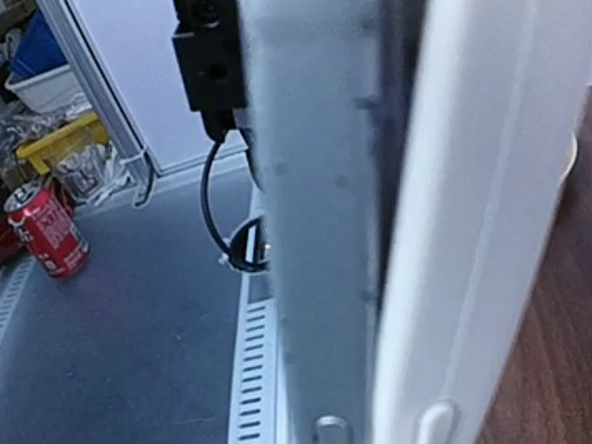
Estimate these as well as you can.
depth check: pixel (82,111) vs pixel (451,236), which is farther Farther: pixel (82,111)
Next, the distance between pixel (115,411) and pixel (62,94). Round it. They're about 59 cm apart.
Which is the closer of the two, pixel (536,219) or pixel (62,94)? The closer one is pixel (536,219).
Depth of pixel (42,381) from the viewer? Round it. Estimated at 55 cm.
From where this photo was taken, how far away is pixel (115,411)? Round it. About 48 cm from the camera.
